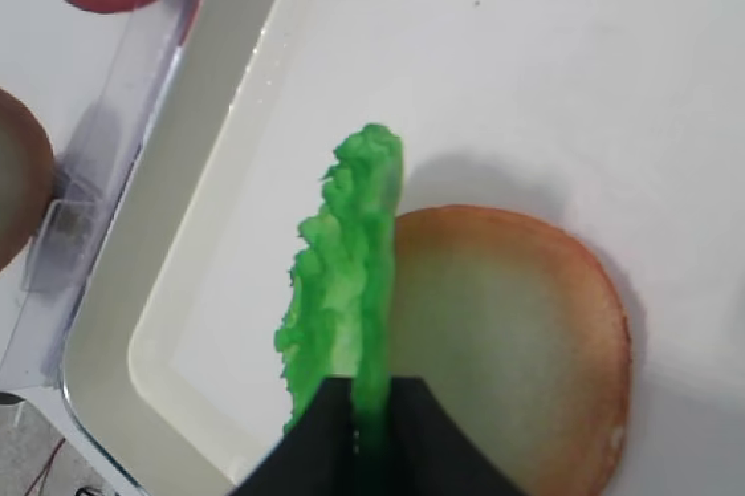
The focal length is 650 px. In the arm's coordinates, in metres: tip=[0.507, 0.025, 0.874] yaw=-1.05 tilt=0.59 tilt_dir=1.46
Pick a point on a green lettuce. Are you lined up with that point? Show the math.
Green lettuce: pixel (333, 333)
Where the gripper would land: (484, 367)
Gap right in the picture ≈ -0.012 m
Gap up in the picture ≈ 0.015 m
Picture right, in the arm's axes = (cos(yaw), sin(yaw)) = (cos(-1.05), sin(-1.05)) = (0.498, -0.867)
Picture up, in the arm's axes = (-sin(yaw), cos(yaw)) = (0.867, 0.498)
Move = gap right × picture right + gap up × picture up = -0.012 × (0.498, -0.867) + 0.015 × (0.867, 0.498) = (0.007, 0.018) m
New position = tip + move = (0.507, 0.025) + (0.007, 0.018) = (0.514, 0.043) m
Distance to move = √(0.007² + 0.018²) = 0.019 m
Lined up (within 0.02 m)? 0.019 < 0.02, so yes
